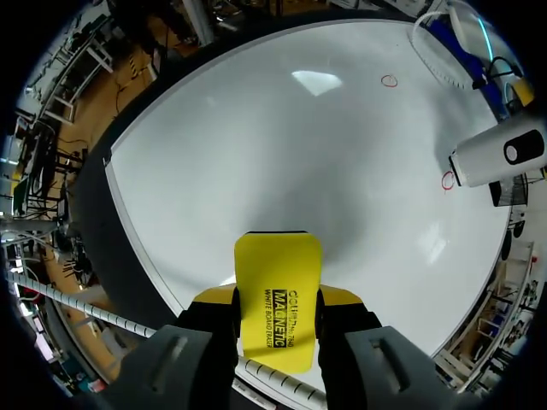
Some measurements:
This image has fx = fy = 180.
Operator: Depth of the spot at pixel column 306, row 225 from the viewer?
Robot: Depth: 6 in.
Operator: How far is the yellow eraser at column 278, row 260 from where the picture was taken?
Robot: Close to 4 in.
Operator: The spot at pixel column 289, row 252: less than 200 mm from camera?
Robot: yes
